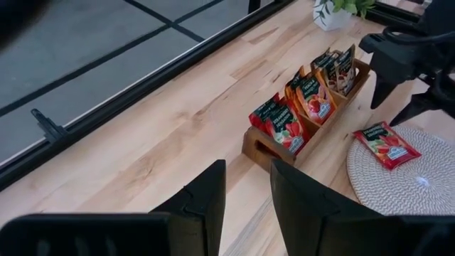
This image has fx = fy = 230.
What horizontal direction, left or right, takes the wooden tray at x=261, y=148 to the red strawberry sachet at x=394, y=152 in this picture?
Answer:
right
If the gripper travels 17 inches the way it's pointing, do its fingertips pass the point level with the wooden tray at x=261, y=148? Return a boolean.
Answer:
true
